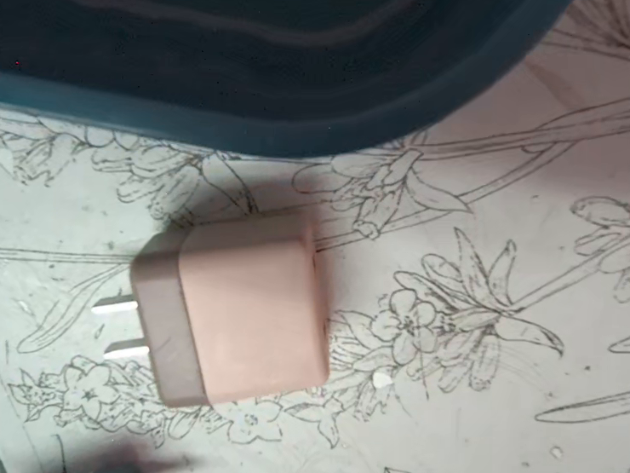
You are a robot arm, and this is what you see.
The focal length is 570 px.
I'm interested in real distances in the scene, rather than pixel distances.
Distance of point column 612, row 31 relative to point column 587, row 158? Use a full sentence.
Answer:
Going straight from point column 587, row 158 to point column 612, row 31 covers 3 cm.
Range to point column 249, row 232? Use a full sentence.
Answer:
The estimated depth of point column 249, row 232 from the camera is 15 cm.
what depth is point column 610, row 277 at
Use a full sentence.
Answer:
The image puts point column 610, row 277 at a depth of 17 cm.
